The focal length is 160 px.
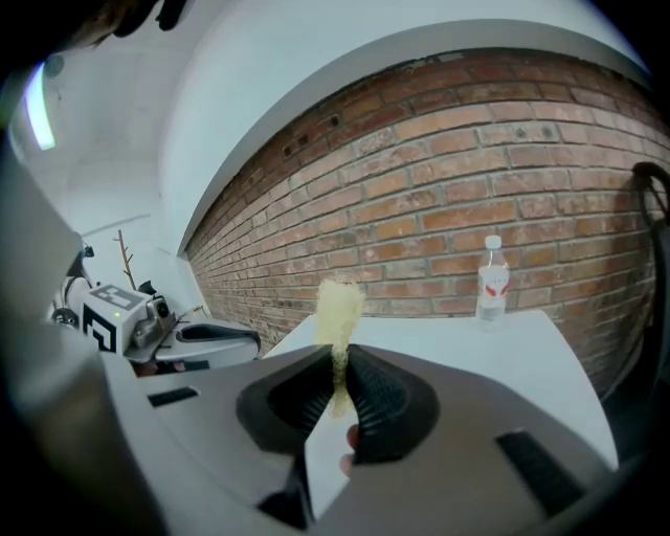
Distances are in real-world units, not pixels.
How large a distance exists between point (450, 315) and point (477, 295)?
11.2cm

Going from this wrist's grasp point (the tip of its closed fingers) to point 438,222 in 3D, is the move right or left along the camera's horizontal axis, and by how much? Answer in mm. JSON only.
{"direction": "right", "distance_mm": 245}

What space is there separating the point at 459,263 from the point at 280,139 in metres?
0.696

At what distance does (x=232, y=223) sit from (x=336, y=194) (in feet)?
2.222

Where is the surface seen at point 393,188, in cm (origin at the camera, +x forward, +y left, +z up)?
(36.5, -13.3, 20.6)

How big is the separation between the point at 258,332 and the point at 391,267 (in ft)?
3.689

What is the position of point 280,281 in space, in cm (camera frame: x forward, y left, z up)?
(71.0, 28.4, -5.2)

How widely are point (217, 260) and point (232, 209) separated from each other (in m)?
0.565

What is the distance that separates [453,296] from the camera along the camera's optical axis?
14.87 inches

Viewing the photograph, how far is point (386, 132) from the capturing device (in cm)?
31.5

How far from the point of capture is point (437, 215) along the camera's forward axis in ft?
1.106

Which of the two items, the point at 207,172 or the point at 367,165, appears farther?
the point at 207,172

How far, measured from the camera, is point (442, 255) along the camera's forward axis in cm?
36.2

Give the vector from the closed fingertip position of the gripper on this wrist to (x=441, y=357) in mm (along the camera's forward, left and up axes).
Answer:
(188, -234, -145)

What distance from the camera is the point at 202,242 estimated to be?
112.5 cm

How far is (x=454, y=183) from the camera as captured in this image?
293mm

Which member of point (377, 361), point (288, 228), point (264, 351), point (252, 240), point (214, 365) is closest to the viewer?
point (377, 361)

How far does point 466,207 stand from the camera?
298 mm

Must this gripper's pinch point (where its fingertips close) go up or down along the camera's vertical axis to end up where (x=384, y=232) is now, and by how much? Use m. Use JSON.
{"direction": "up", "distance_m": 0.154}

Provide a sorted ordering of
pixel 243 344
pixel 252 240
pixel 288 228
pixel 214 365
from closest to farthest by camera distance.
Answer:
pixel 214 365
pixel 243 344
pixel 288 228
pixel 252 240

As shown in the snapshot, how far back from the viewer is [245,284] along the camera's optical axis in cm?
90.5

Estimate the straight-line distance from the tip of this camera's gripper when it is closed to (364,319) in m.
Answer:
0.451

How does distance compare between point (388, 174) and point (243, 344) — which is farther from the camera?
point (388, 174)

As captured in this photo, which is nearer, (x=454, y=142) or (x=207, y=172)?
(x=454, y=142)

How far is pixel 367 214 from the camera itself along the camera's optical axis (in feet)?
1.368

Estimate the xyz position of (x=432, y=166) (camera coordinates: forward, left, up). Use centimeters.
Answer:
(30.2, -21.7, 24.3)

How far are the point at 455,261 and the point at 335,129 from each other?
0.490m
